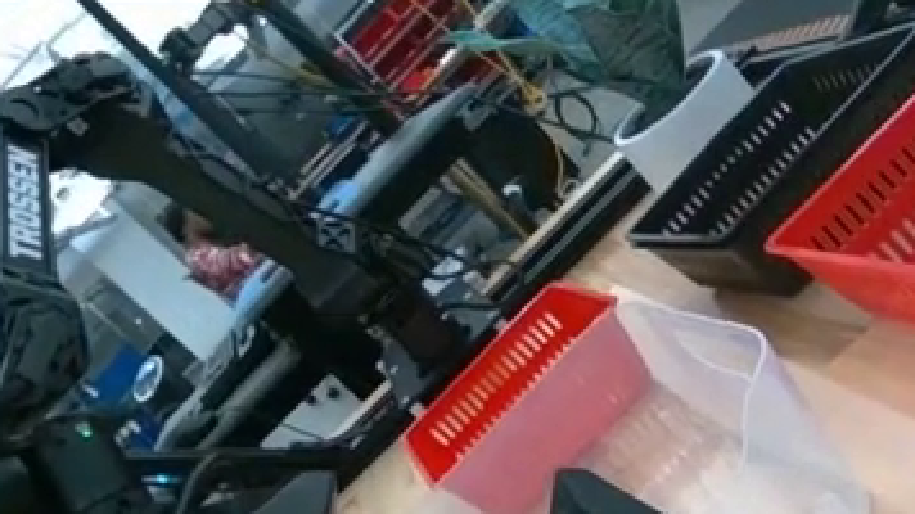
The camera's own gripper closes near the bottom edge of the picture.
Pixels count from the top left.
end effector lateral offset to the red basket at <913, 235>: 24.5 cm right
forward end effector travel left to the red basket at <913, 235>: 28.8 cm
